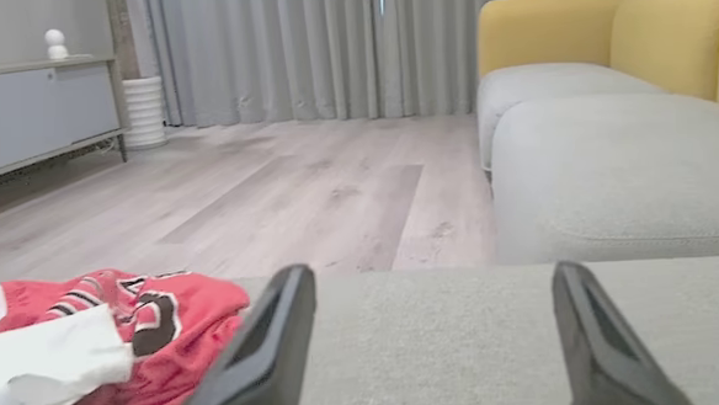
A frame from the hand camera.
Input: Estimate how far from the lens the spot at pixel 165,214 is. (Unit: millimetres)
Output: around 2106 mm
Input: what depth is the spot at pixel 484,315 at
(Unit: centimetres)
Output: around 40.0 cm
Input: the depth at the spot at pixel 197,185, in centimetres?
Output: around 248.4 cm
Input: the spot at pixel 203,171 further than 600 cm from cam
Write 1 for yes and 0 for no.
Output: 0
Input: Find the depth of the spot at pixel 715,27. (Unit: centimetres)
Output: around 156.3 cm
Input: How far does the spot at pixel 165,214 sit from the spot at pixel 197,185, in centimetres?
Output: around 39.4 cm
